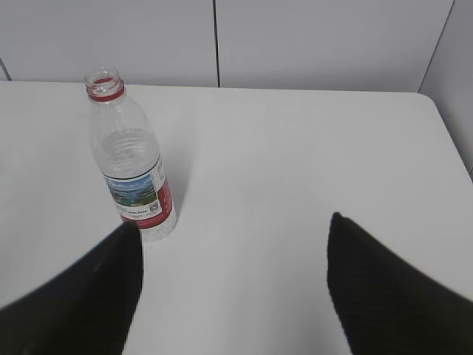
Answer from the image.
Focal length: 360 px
open gripper how much for the bottle at x=131, y=158? In mm, please. Format: JSON
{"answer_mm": 61}
Where along the depth axis is the bottle at x=131, y=158, counting from the camera? In mm, please. Format: JSON
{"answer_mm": 351}
